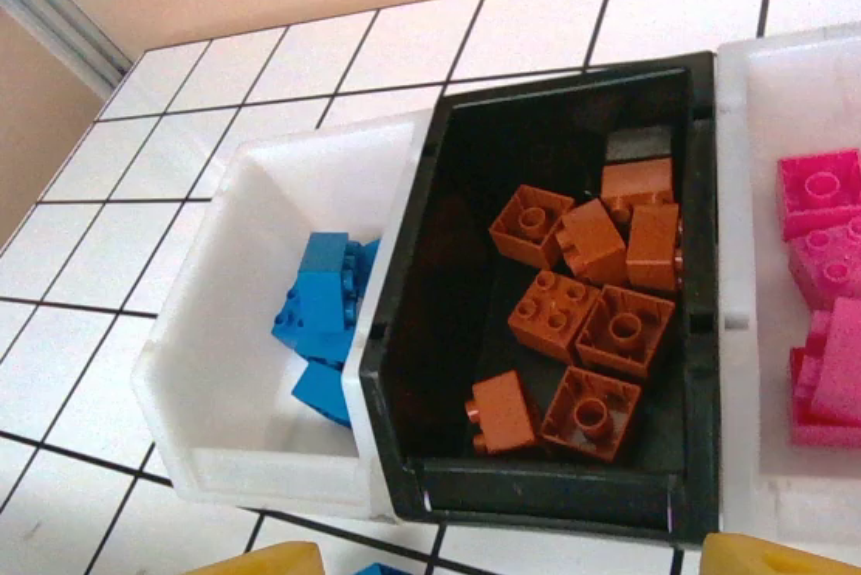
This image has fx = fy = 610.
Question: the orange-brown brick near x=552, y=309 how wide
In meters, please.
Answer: Roughly 0.030 m.

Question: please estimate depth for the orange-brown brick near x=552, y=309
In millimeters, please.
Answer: Roughly 269 mm.

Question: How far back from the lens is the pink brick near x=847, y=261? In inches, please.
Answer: The pink brick near x=847, y=261 sits about 9.3 in away.

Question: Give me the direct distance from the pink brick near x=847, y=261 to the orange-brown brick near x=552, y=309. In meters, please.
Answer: roughly 0.118 m

